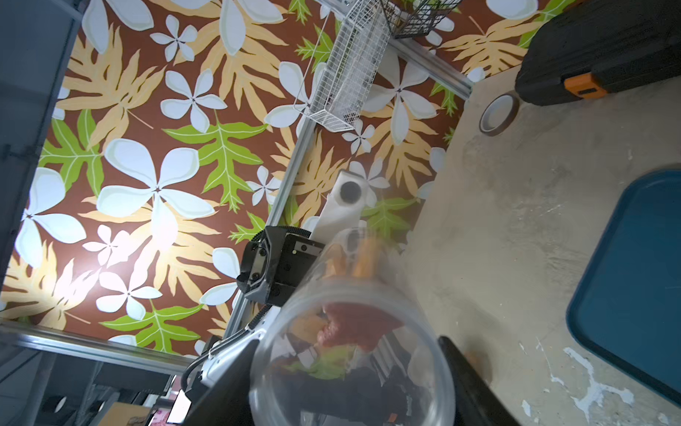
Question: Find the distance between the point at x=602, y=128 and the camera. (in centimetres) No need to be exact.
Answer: 38

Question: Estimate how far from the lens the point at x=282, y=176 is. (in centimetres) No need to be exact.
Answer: 70

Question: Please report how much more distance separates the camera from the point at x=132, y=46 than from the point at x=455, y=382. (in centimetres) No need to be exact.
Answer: 51

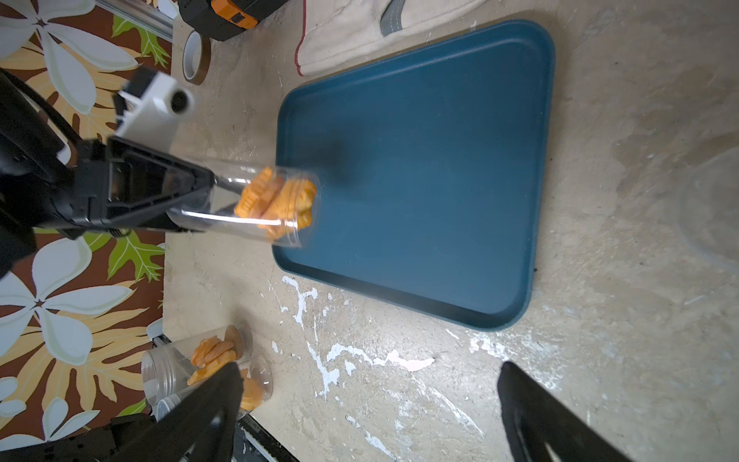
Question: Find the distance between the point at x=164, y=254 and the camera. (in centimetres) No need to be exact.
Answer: 68

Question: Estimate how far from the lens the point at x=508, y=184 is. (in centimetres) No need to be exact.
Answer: 20

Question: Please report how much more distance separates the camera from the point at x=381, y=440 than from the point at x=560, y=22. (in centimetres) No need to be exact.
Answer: 9

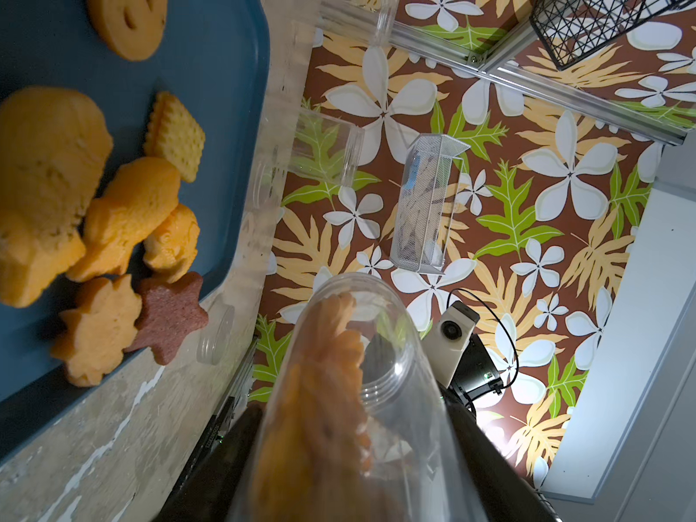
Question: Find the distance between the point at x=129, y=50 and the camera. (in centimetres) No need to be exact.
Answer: 11

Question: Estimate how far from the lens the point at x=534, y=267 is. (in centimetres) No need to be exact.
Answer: 77

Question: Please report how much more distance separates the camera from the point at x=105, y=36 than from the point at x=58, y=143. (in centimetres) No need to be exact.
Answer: 2

